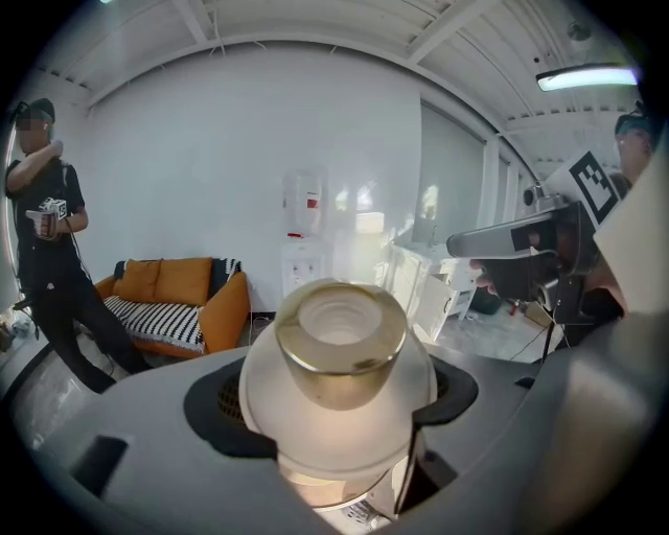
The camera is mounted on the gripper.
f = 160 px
Where along the depth axis is pixel [433, 186], counting from the camera?

Approximately 155.1 cm.

Between pixel [422, 131] and pixel [295, 155], which is nearer the lens?

Pixel [295, 155] sits closer.

what depth is pixel [427, 293] at

Looks like 114.5 cm.

i need the depth for pixel [255, 192]

It's about 109.5 cm away.

What's the spatial distance between pixel [295, 155] and pixel [255, 192]?

That's roughly 43.0 cm.

Compute the depth of pixel [295, 222] in camera coordinates.

It's roughly 102.6 cm from the lens.

Compute the depth of pixel [313, 141] in camera coordinates.

106.3 cm or so.

